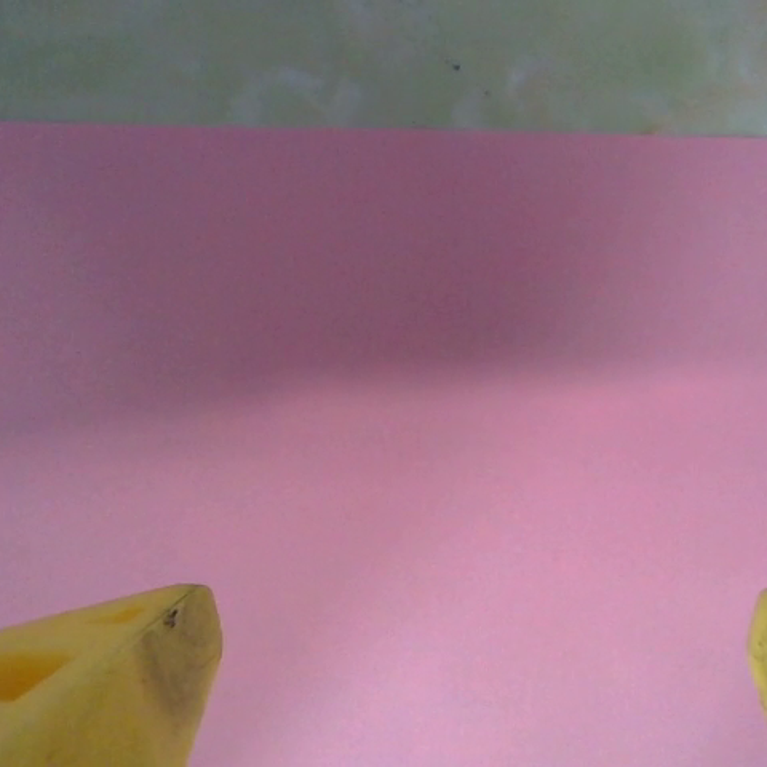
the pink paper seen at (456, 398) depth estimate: 0.144 metres.
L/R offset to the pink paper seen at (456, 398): 0.007 metres to the left.
